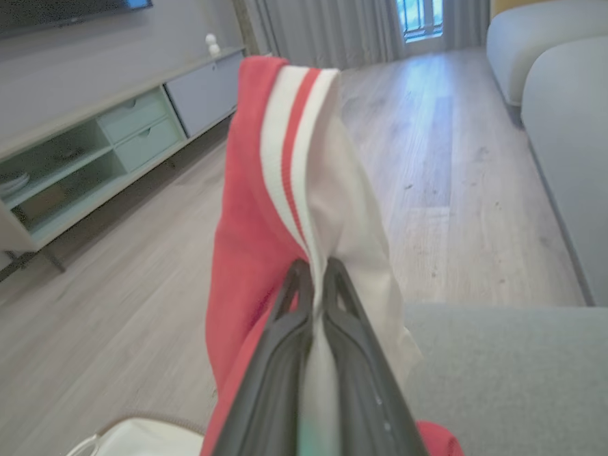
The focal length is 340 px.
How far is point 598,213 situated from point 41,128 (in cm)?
196.2

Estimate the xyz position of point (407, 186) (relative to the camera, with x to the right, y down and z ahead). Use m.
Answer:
(0.396, -0.156, 1.264)

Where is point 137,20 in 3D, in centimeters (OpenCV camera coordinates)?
(-104.2, -130.8, 213.6)

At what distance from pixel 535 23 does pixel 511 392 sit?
67.92 inches

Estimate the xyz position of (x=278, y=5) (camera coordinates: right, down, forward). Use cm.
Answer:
(-24.3, -215.2, 328.0)

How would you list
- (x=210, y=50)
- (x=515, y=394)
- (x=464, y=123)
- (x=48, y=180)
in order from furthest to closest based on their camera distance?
(x=210, y=50) > (x=464, y=123) > (x=48, y=180) > (x=515, y=394)

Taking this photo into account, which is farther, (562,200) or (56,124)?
(56,124)

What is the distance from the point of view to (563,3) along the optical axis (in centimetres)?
157.8

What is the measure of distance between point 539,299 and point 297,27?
11.265 ft

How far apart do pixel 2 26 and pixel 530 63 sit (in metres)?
2.184

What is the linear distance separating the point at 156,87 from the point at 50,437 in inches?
64.91

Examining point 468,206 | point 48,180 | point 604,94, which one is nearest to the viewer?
point 604,94

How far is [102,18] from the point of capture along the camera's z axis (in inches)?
75.66

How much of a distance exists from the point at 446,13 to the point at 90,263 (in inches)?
128.56

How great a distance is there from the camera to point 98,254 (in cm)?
146.5

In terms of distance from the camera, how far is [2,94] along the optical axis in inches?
58.63

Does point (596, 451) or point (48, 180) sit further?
point (48, 180)

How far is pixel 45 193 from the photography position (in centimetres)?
154.7

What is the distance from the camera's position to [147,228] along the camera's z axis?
5.107 ft

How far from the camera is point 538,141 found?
3.255ft

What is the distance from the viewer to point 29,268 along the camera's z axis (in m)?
1.528

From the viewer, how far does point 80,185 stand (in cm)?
171.4

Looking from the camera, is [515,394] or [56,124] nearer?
[515,394]
